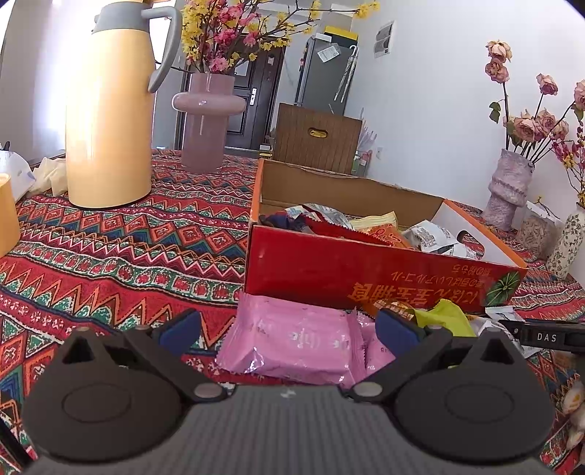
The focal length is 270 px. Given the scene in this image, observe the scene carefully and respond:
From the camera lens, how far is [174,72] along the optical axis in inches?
95.77

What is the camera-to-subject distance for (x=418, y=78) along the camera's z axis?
53.48 inches

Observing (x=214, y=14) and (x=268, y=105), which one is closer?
(x=214, y=14)

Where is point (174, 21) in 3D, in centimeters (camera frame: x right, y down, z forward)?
(-14.3, -27.7, 23.4)

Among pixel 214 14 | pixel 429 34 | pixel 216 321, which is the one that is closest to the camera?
pixel 216 321

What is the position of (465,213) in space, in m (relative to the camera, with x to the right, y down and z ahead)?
(0.281, -0.047, 0.367)

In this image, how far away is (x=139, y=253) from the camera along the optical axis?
0.24 meters

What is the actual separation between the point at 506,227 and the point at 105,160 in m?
0.97

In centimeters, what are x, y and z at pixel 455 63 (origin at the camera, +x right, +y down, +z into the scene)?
(86.4, -93.9, 98.9)

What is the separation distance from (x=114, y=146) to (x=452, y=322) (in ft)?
1.30

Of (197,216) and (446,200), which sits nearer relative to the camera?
(197,216)

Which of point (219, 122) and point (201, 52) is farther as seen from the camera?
point (219, 122)

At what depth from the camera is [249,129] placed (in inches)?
174.21

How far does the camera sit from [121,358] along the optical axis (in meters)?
0.08

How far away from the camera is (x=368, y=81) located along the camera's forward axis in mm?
2180

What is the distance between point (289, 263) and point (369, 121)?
2309 millimetres

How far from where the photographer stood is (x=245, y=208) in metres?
0.39

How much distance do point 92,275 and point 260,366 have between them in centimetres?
17.2

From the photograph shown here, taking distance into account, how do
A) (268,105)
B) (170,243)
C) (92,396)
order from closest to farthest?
(92,396) < (170,243) < (268,105)

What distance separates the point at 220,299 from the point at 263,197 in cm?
22.4

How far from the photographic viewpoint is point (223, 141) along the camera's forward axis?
51.4cm

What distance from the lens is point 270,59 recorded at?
3.90m

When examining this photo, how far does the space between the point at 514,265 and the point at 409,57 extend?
185.5 cm
